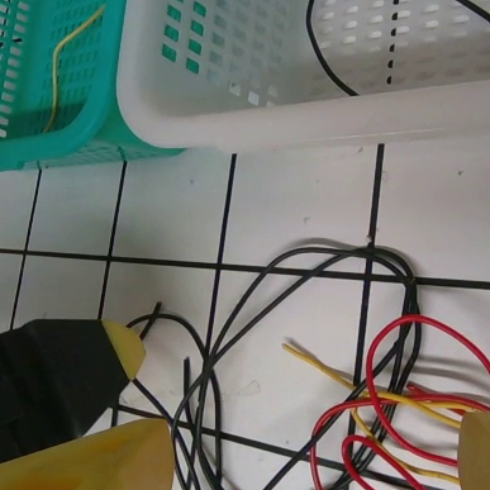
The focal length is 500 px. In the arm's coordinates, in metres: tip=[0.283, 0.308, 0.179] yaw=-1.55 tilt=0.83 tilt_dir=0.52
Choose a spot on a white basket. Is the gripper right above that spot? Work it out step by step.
White basket: at (220, 72)
Where the gripper would land: (473, 403)
Gap right in the image ~ -0.100 m
Gap up in the image ~ 0.170 m
Image right, in the arm's axes = (cos(yaw), sin(yaw)) = (cos(-1.55), sin(-1.55)) = (0.021, -1.000)
Image up, in the arm's axes = (-sin(yaw), cos(yaw)) = (1.000, 0.021)
Move = gap right * image right + gap up * image up = -0.100 * (0.021, -1.000) + 0.170 * (1.000, 0.021) = (0.168, 0.104) m
Goal = tip + move = (0.283, 0.308) + (0.168, 0.104) = (0.451, 0.412) m
Length of the move = sqrt(0.168**2 + 0.104**2) = 0.198 m
Lined up (within 0.02 m)? 0.198 >= 0.02, so no
